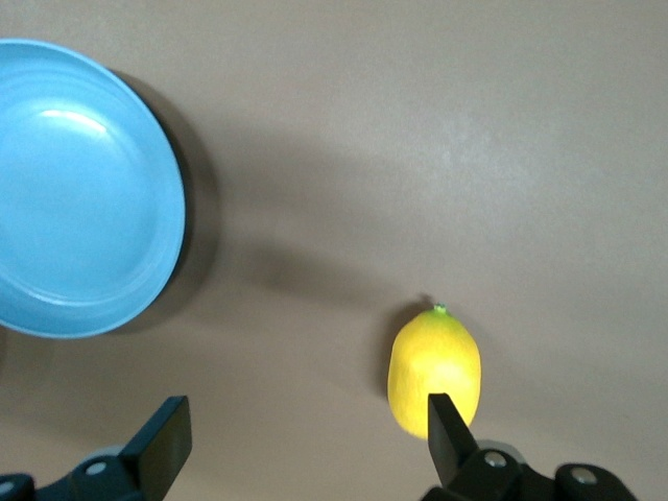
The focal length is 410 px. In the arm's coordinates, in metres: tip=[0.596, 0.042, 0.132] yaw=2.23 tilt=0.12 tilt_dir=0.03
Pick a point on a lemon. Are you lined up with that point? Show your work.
Lemon: pixel (433, 360)
Going straight down, the gripper lands at: (332, 293)
Gap right in the image ≈ 0.067 m
Gap up in the image ≈ -0.025 m
Image right, in the arm's axes = (cos(yaw), sin(yaw)) = (cos(2.23), sin(2.23)) = (-0.612, 0.790)
Image up, in the arm's axes = (-sin(yaw), cos(yaw)) = (-0.790, -0.612)
Move = gap right * image right + gap up * image up = 0.067 * (-0.612, 0.790) + (-0.025) * (-0.790, -0.612) = (-0.021, 0.068) m
Target = tip + move = (0.596, 0.042) + (-0.021, 0.068) = (0.575, 0.110) m
Distance to move = sqrt((-0.021)^2 + 0.068^2) = 0.071 m
Lined up (within 0.02 m)? 0.071 >= 0.02, so no
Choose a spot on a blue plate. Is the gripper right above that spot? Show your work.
Blue plate: pixel (73, 188)
Going straight down, the gripper lands at: (332, 293)
Gap right in the image ≈ -0.183 m
Gap up in the image ≈ 0.079 m
Image right, in the arm's axes = (cos(yaw), sin(yaw)) = (cos(2.23), sin(2.23)) = (-0.612, 0.790)
Image up, in the arm's axes = (-sin(yaw), cos(yaw)) = (-0.790, -0.612)
Move = gap right * image right + gap up * image up = -0.183 * (-0.612, 0.790) + 0.079 * (-0.790, -0.612) = (0.050, -0.193) m
Target = tip + move = (0.596, 0.042) + (0.050, -0.193) = (0.646, -0.151) m
Distance to move = sqrt(0.050^2 + (-0.193)^2) = 0.199 m
Lined up (within 0.02 m)? 0.199 >= 0.02, so no
